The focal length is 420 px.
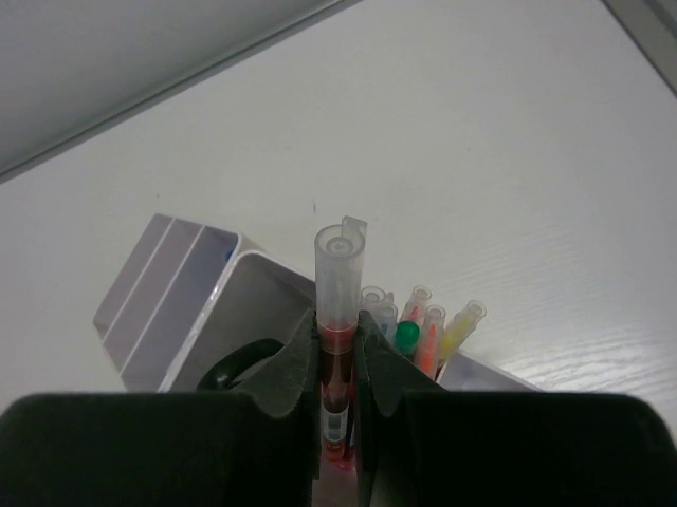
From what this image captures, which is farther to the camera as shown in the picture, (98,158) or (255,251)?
(98,158)

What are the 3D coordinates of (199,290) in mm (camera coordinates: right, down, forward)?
(-83, 20, 238)

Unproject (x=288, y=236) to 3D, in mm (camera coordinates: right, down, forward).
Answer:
(-46, -17, 350)

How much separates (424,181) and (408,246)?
0.06m

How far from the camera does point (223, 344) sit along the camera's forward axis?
197 millimetres

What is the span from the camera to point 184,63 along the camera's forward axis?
516mm

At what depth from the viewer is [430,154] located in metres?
0.33

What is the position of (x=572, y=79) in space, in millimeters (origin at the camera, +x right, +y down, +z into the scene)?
(174, -134, 313)

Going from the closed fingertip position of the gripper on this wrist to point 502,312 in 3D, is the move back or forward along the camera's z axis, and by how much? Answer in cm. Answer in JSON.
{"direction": "forward", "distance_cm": 12.2}

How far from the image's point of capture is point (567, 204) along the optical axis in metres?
0.28

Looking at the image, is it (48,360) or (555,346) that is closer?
(555,346)

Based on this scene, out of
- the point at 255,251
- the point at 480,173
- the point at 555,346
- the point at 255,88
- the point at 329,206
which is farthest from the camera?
the point at 255,88

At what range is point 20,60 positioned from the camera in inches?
18.75

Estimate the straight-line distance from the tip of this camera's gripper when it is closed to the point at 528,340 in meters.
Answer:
0.16

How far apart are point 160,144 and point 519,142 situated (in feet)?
1.19

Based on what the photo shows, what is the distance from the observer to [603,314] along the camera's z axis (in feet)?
0.82

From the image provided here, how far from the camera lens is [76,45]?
0.47 meters

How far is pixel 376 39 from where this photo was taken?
0.40 m

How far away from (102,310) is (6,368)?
0.671 ft

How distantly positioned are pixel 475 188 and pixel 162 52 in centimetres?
42.0

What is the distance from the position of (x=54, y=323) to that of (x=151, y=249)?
0.18 m

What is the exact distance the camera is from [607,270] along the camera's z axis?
25.8 centimetres

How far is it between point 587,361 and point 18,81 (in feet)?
2.14

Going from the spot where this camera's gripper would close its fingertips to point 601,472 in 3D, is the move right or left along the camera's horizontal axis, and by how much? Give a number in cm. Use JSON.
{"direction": "right", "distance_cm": 2.1}

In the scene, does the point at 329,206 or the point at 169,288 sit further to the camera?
the point at 329,206

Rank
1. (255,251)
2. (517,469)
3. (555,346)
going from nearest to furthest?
1. (517,469)
2. (255,251)
3. (555,346)

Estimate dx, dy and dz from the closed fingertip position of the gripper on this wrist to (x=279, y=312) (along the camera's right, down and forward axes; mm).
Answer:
(-31, 6, 69)
